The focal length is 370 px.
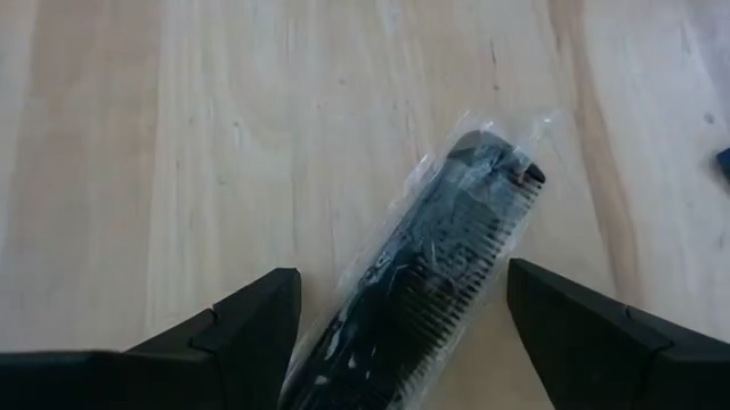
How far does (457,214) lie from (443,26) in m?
0.065

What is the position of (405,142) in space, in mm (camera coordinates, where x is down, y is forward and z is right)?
(-20, 114, 11)

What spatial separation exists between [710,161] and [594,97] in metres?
0.037

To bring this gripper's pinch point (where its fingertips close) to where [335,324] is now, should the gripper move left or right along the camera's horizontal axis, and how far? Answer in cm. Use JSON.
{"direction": "left", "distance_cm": 1.9}

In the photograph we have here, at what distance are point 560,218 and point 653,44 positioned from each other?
0.067m

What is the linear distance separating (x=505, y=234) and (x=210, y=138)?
0.095 m

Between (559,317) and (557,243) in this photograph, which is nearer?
(559,317)

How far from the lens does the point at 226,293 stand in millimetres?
106

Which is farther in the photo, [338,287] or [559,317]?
[338,287]

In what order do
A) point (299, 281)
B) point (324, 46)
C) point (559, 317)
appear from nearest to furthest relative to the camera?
point (559, 317) < point (299, 281) < point (324, 46)

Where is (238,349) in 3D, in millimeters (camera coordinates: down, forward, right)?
(25, 66, -23)

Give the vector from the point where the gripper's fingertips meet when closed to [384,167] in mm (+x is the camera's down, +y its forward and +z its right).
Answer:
(-32, 3, -5)

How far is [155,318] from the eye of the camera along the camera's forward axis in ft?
0.345

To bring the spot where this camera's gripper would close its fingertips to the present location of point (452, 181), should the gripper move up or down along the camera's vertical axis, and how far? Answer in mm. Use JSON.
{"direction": "up", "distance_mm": 27}

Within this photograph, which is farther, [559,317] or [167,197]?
[167,197]

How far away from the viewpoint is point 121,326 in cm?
10.5

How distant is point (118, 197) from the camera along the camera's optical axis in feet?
0.374

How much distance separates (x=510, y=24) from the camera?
0.399 feet

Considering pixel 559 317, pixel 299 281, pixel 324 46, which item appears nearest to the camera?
pixel 559 317

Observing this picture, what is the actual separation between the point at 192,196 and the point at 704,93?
0.529ft

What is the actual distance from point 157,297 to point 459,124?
10.4 centimetres

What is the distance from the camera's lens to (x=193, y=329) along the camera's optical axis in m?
0.066

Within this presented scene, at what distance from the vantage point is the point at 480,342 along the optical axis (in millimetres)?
100

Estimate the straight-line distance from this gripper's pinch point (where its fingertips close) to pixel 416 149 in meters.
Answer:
0.038

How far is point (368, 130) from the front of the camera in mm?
115

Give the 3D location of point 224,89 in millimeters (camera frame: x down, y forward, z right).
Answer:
(-39, 121, -47)

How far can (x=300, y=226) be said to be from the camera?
0.359 ft
